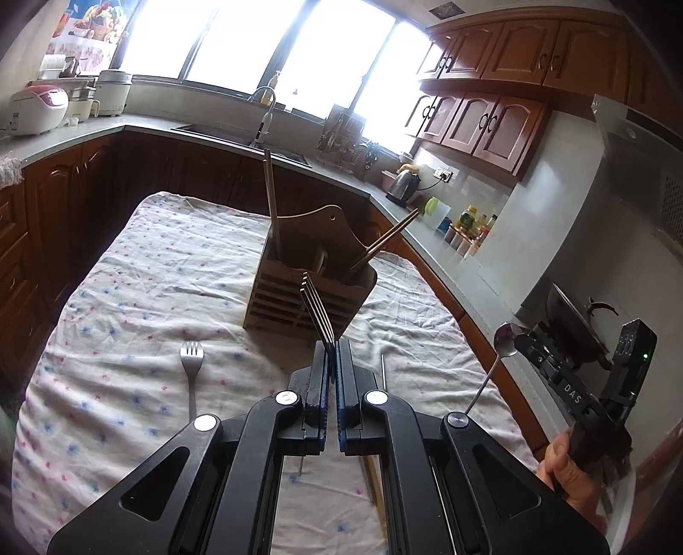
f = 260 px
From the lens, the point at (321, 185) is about 131.3cm away.
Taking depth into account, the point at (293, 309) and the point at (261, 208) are 111.6cm apart.
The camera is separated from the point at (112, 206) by 106.7cm.
